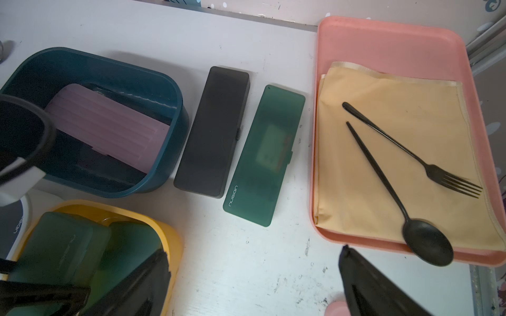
Prompt: gap between jaw tips and the spoon at 427,243? Use a full sentence.
Response: The Euclidean distance from the gripper fingertips to the spoon at 427,243 is 26.6 centimeters.

Prompt: gap between jaw tips and the pinkish case at 109,126? Use a full sentence.
Response: The Euclidean distance from the gripper fingertips to the pinkish case at 109,126 is 29.5 centimeters.

Prompt: gap between jaw tips and the black fork at 438,172? Use a full sentence.
Response: The Euclidean distance from the gripper fingertips to the black fork at 438,172 is 33.0 centimeters.

Prompt: gap between jaw tips and the pink tray at 383,35? Use a full sentence.
Response: The Euclidean distance from the gripper fingertips to the pink tray at 383,35 is 44.6 centimeters.

Prompt: gap between jaw tips and the green case at 264,155? Use a full sentence.
Response: The Euclidean distance from the gripper fingertips to the green case at 264,155 is 17.5 centimeters.

Prompt: gap between jaw tips and the black case at 212,131? Use a full sentence.
Response: The Euclidean distance from the gripper fingertips to the black case at 212,131 is 20.3 centimeters.

